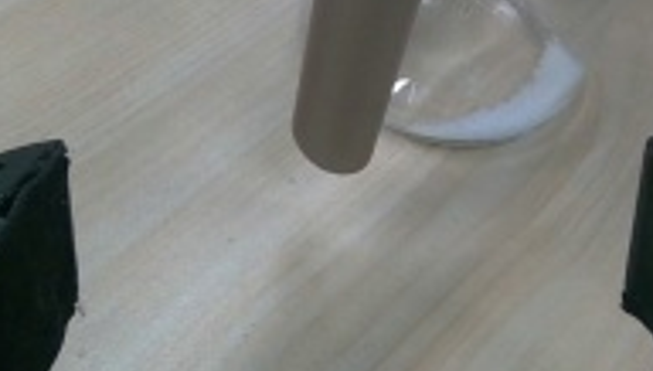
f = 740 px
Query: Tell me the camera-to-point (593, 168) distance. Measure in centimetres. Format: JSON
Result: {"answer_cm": 19.1}
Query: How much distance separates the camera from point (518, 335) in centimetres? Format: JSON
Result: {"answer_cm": 16.2}
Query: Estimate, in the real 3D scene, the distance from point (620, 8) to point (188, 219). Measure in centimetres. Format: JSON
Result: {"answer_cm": 15.2}
